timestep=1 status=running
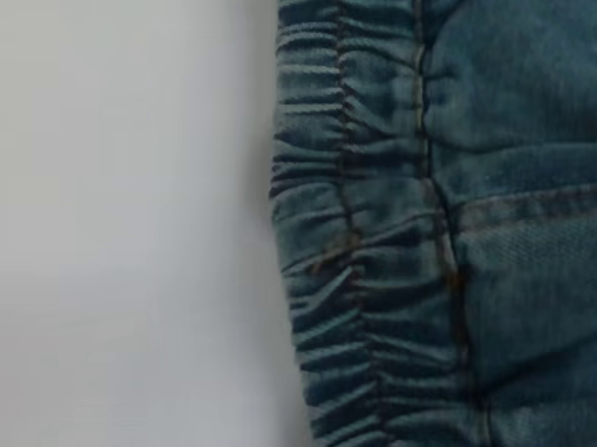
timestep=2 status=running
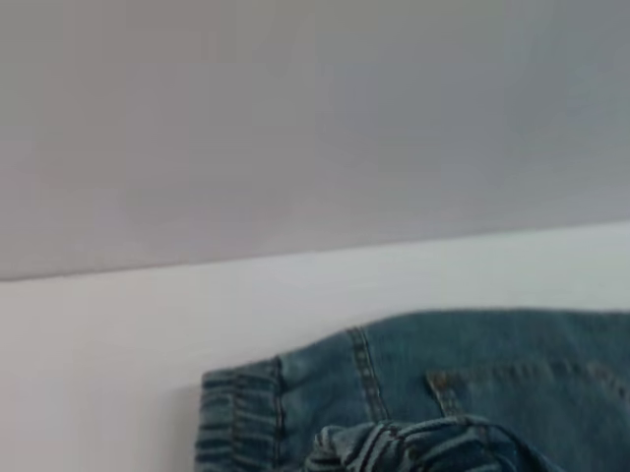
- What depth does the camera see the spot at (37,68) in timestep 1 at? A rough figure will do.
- Around 27 centimetres.
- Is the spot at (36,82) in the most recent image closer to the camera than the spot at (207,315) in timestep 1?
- No.
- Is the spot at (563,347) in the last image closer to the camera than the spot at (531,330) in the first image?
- No.
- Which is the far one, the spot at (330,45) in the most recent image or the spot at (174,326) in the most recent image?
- The spot at (174,326) in the most recent image.
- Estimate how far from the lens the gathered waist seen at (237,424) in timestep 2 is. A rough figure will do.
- Around 32 centimetres.
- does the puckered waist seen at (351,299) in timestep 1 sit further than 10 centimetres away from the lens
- Yes.
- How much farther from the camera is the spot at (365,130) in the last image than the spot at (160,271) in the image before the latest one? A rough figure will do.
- 12 centimetres.
